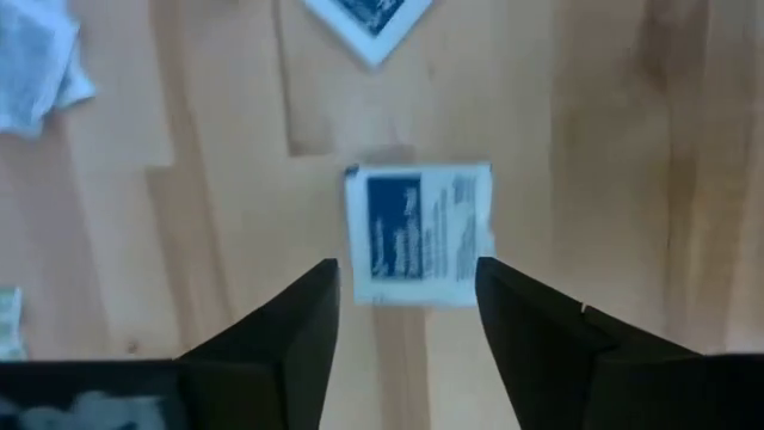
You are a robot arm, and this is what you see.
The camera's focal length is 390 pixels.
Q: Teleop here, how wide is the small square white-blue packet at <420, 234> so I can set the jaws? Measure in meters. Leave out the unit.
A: 0.050
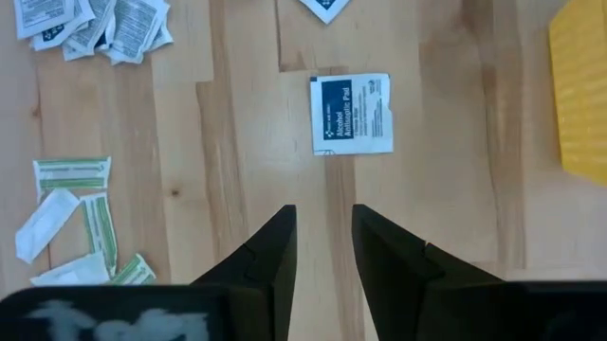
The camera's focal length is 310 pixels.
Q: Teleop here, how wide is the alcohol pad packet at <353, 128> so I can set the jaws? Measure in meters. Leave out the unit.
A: 0.050
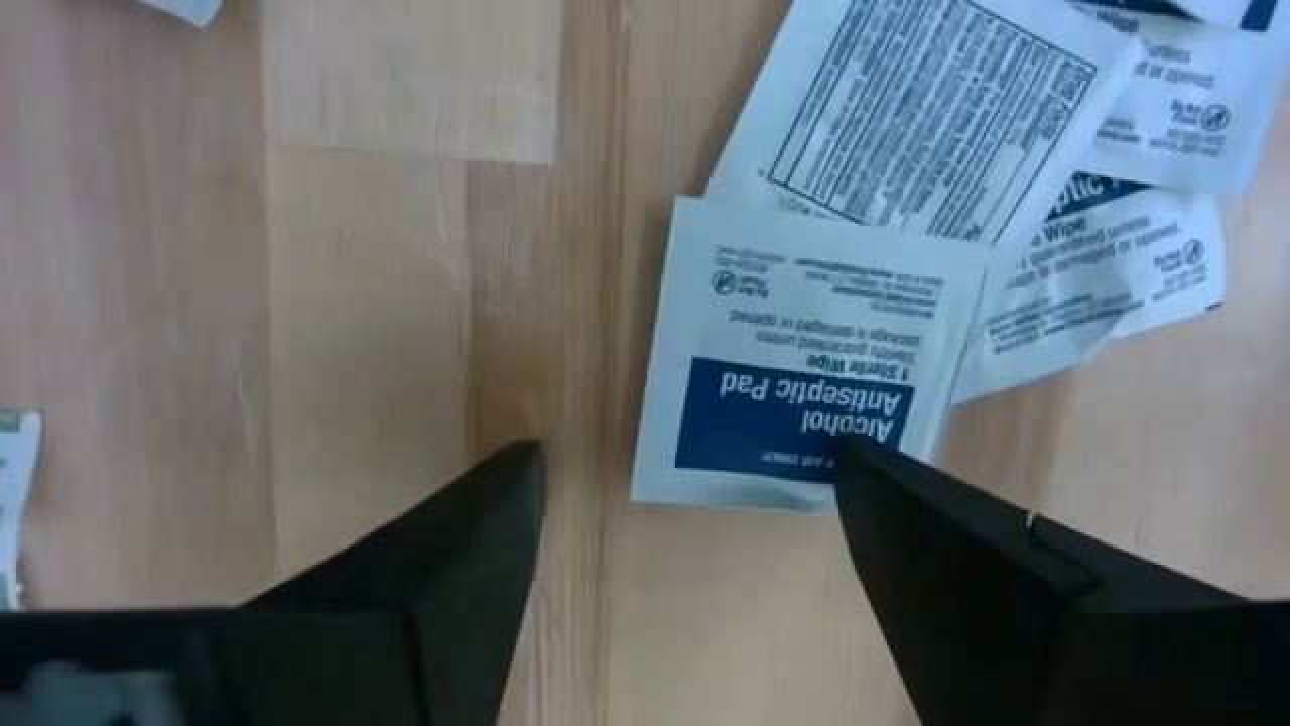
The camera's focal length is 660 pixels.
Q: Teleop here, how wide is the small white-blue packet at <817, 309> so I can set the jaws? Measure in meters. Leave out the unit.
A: 0.046
